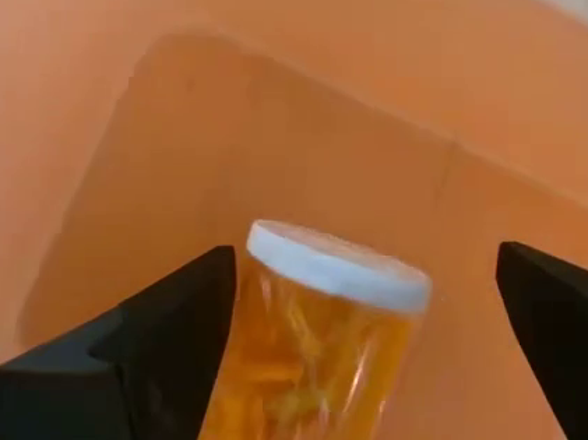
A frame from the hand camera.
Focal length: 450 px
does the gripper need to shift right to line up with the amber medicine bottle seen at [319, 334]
Nope.

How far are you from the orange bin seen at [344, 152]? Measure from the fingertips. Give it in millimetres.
About 41 mm.

